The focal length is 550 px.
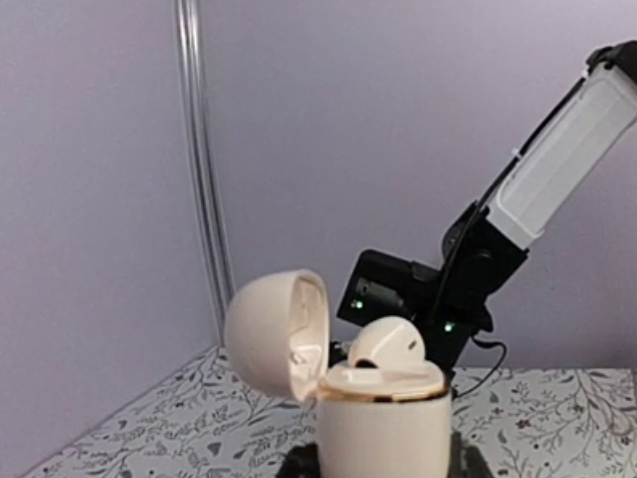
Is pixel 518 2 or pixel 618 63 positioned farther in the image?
pixel 518 2

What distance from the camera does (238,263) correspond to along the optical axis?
0.98 m

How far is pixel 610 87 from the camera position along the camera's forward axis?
407mm

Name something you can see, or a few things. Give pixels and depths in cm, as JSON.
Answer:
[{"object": "charging case", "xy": [383, 457], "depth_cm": 7.6}]

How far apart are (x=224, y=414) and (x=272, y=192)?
37.0 cm

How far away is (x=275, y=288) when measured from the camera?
0.286 feet

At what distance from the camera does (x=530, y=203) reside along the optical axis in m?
0.44

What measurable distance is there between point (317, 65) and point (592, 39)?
1.350 feet

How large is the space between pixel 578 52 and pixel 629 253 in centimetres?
29.2

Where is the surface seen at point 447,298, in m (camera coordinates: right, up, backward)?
(0.112, -0.053, -0.467)

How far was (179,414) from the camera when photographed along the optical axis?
75.2 cm

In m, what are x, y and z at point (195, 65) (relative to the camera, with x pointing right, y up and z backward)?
(-0.219, 0.297, -0.908)

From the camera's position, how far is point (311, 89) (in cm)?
83.4

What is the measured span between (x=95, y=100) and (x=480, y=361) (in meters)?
0.69

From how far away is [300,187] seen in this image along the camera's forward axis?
2.904 feet

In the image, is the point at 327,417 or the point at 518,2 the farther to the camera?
the point at 518,2

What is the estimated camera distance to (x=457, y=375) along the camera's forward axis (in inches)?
29.97

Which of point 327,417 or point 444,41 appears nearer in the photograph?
point 327,417
